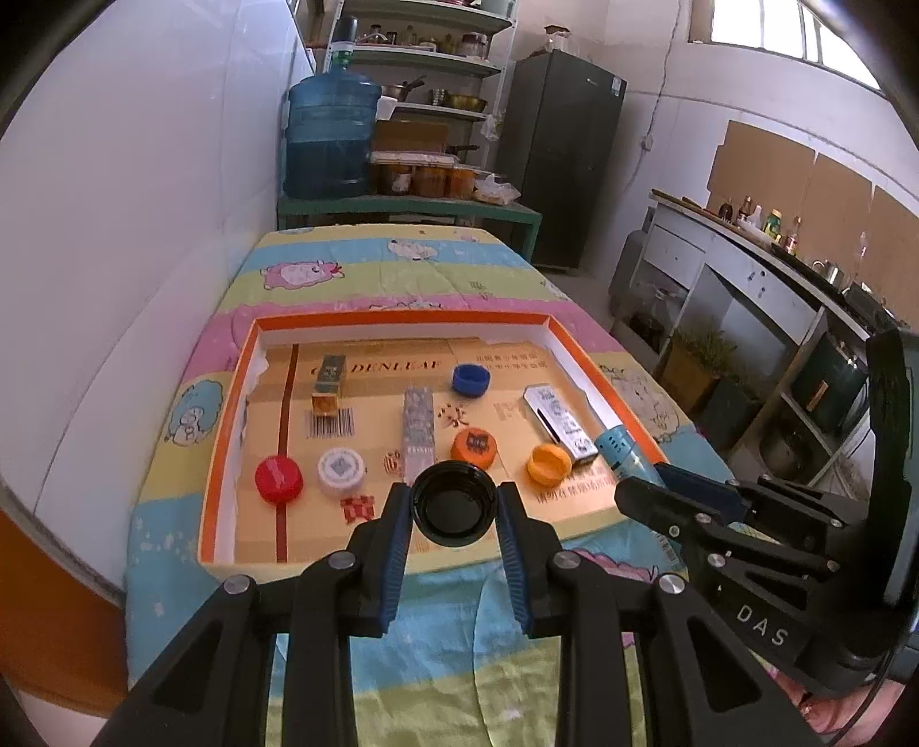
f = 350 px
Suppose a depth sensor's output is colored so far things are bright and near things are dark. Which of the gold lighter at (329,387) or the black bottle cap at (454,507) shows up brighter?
the gold lighter
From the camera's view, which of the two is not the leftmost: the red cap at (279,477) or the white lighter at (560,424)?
the white lighter
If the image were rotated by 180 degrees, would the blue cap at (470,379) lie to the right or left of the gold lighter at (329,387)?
left
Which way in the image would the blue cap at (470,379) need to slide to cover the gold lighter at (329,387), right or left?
left
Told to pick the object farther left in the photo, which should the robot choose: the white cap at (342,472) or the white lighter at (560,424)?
the white cap
